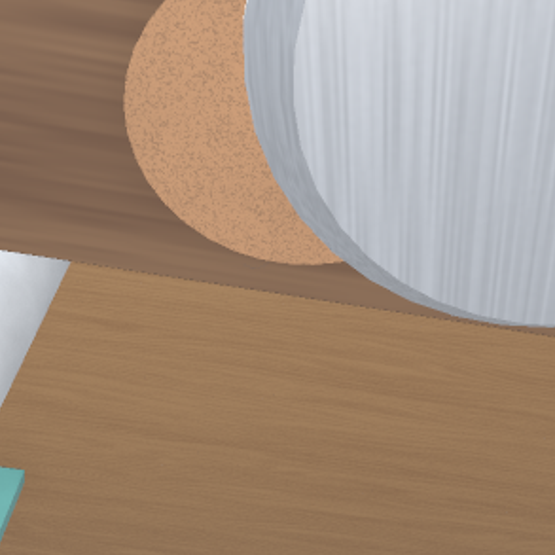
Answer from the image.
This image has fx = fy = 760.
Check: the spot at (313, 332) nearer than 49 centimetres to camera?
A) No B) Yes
A)
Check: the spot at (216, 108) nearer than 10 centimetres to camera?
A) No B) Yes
A)
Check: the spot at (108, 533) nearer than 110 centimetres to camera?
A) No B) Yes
A)
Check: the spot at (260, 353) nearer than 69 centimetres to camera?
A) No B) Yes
A)
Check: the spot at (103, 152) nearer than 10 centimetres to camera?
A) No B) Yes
A)
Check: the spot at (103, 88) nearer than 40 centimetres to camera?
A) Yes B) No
A)
